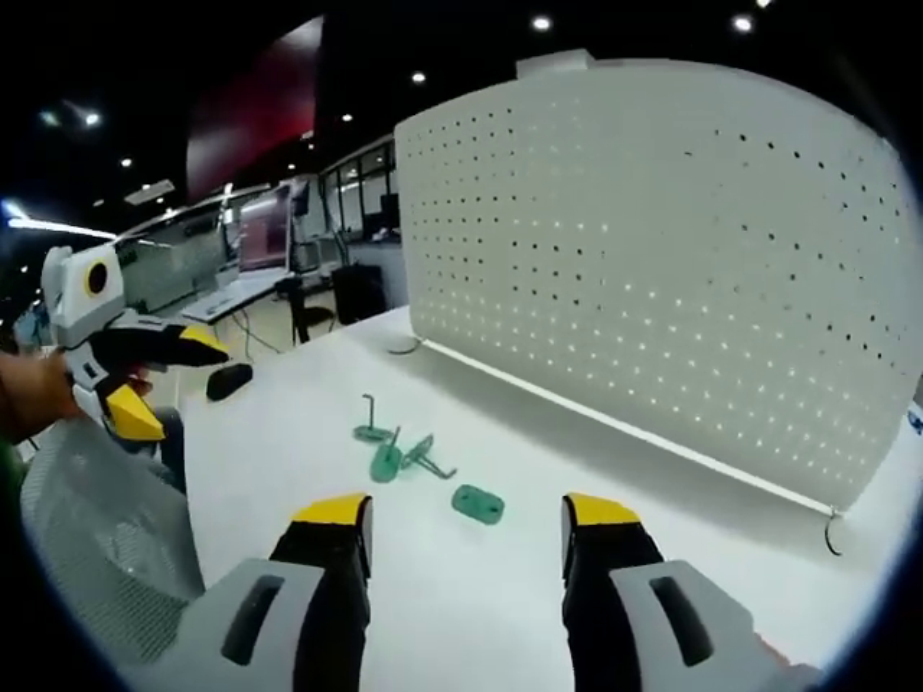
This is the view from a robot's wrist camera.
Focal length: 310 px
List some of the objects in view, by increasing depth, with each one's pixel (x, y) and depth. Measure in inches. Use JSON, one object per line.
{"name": "green pegboard hook", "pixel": [486, 508], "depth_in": 8.8}
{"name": "green pegboard hook", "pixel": [387, 459], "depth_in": 10.8}
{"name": "green pegboard hook", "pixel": [418, 454], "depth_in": 10.8}
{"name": "green pegboard hook", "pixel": [369, 433], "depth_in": 12.2}
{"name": "black computer mouse", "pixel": [224, 382], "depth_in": 15.0}
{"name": "white desk", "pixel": [245, 289], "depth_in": 24.6}
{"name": "computer monitor", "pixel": [264, 221], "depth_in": 25.2}
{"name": "black office chair", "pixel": [303, 316], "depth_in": 32.1}
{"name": "computer monitor", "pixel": [388, 202], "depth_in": 100.9}
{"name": "computer monitor", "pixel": [309, 255], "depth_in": 159.8}
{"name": "computer monitor", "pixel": [329, 250], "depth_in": 174.3}

